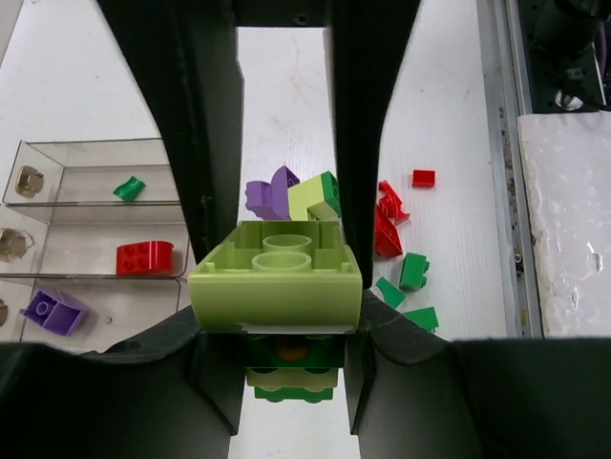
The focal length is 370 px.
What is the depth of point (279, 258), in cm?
8.5
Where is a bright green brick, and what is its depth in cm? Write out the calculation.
Location: (279, 276)
Opposite edges: (190, 275), (360, 278)
Apparent size = sqrt((360 - 190)^2 + (278 - 275)^2) = 170 px
Real size ≈ 3.3 cm
Depth = focal length * real size / apparent size = 370 * 3.3 / 170 = 7.2 cm
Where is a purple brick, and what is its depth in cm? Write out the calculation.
Location: (53, 310)
Opposite edges: (34, 297), (78, 325)
Apparent size = sqrt((78 - 34)^2 + (325 - 297)^2) = 52 px
Real size ≈ 5.4 cm
Depth = focal length * real size / apparent size = 370 * 5.4 / 52 = 38.4 cm
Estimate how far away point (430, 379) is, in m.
0.044
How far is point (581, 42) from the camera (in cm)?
41.0
